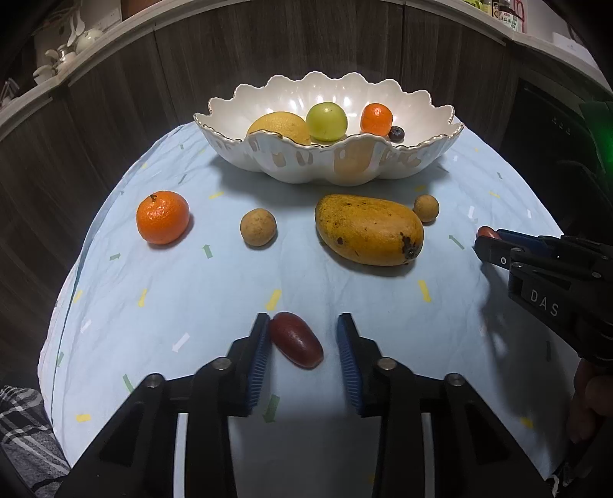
Question: So how far away from us is the spot at <168, 383> in this picture?
Answer: 6.1 centimeters

Question: The spot at <322, 236> is how far from the camera?
Answer: 14.8 centimeters

Question: How far is the spot at <233, 448> from me, looking through this camera?
Answer: 8.5 centimeters

